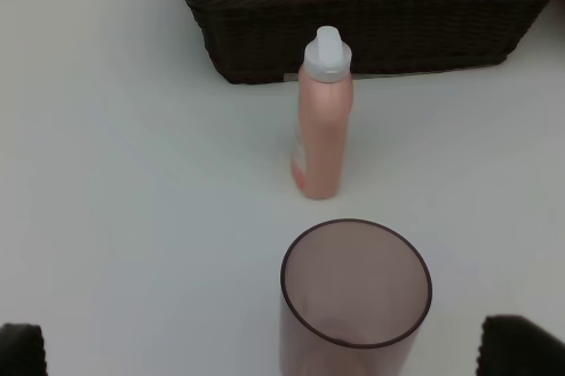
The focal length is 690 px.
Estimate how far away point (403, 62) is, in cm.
53.8
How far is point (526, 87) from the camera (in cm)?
54.7
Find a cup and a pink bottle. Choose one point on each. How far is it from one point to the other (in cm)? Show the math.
Cup: pixel (356, 282), depth ≈ 37.0 cm
Pink bottle: pixel (325, 78), depth ≈ 40.7 cm
Gap in the image plane ≈ 11.5 cm
Depth gap = 40.7 - 37.0 = 3.7 cm
Straight-line distance = sqrt(gap in the image plane^2 + depth gap^2) = sqrt(11.5^2 + 3.7^2) = 12.1 cm
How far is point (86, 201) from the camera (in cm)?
46.9
